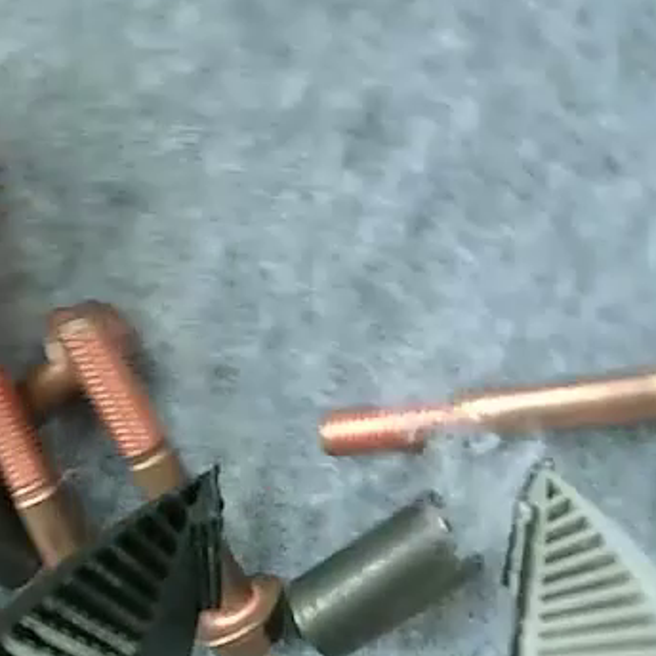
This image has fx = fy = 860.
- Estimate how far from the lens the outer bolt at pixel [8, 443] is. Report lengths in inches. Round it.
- Roughly 7 inches
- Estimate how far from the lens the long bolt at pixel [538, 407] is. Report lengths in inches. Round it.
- Roughly 6 inches
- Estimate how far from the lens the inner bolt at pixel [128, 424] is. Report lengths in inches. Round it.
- Roughly 6 inches
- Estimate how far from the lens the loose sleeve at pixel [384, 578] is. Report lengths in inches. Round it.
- Roughly 6 inches
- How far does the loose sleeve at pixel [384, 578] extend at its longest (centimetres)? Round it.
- Roughly 4 centimetres
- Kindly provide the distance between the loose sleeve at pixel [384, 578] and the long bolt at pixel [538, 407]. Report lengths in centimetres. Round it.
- Roughly 4 centimetres
